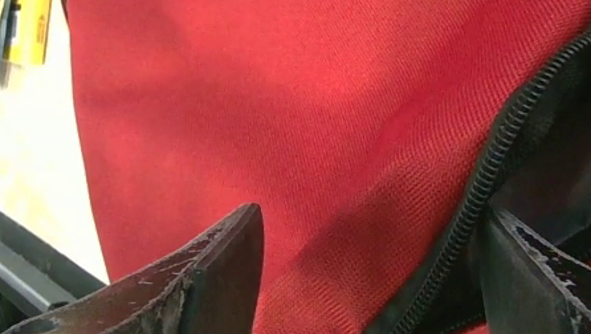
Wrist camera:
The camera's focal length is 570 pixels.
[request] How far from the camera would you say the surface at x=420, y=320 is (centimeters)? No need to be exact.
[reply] 15
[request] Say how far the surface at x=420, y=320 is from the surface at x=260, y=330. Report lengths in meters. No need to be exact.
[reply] 0.05
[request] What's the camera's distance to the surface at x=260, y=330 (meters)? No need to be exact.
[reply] 0.17
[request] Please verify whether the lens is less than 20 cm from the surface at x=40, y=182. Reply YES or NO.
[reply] NO
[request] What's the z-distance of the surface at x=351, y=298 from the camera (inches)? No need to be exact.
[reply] 6
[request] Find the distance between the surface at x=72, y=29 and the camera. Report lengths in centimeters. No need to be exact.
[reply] 32
